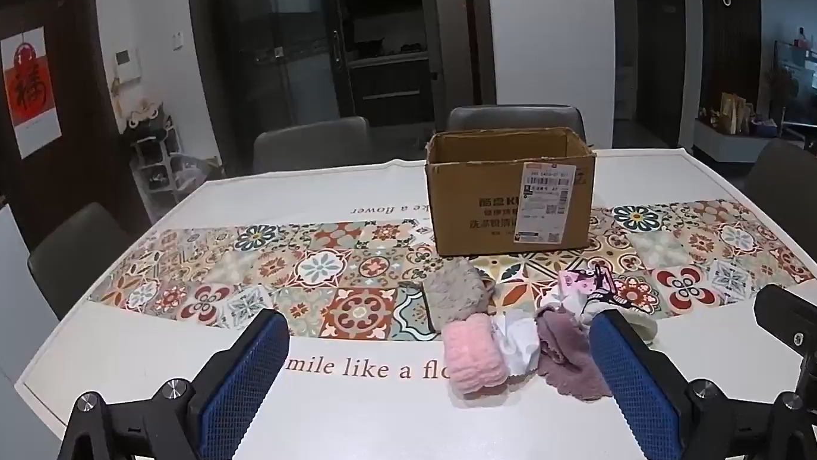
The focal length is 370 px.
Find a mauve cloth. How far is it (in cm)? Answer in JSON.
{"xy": [567, 360], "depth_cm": 33.5}
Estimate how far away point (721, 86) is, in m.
2.081
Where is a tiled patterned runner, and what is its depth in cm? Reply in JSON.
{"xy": [324, 273], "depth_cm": 54.1}
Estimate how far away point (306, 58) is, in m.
1.679
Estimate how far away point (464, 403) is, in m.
0.328
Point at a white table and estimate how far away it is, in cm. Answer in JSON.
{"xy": [384, 459], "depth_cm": 27.8}
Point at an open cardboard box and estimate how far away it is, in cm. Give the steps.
Position in the image: (506, 190)
Edges: (429, 195), (593, 186)
Size in the image = sqrt((593 - 429)^2 + (195 - 186)^2) = 164 px
Actual size: about 22.8 cm
Depth = focal length * actual size / size in the image = 370 * 22.8 / 164 = 51.4 cm
